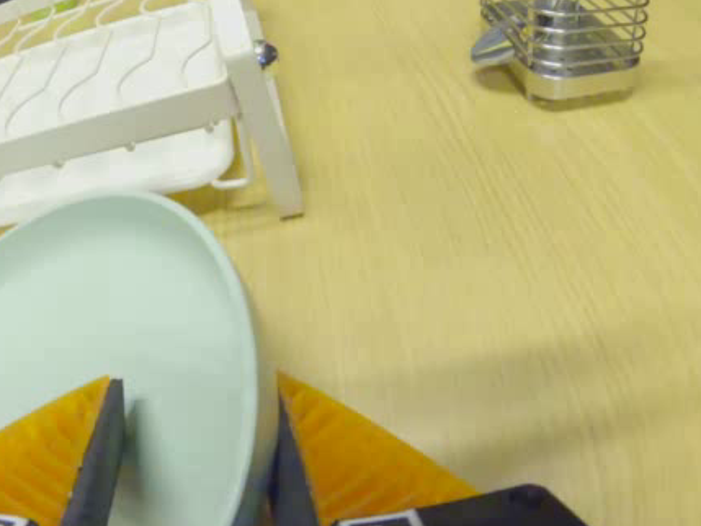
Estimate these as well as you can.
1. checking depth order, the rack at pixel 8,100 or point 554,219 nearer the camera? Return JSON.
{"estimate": "point 554,219"}
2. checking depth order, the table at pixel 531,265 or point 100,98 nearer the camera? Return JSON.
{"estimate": "table at pixel 531,265"}
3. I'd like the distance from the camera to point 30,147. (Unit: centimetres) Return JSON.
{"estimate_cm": 17.0}
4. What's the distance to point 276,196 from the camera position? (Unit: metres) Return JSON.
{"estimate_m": 0.213}
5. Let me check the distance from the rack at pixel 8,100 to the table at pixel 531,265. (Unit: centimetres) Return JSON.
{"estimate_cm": 37.5}
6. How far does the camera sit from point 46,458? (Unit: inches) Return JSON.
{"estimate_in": 3.7}
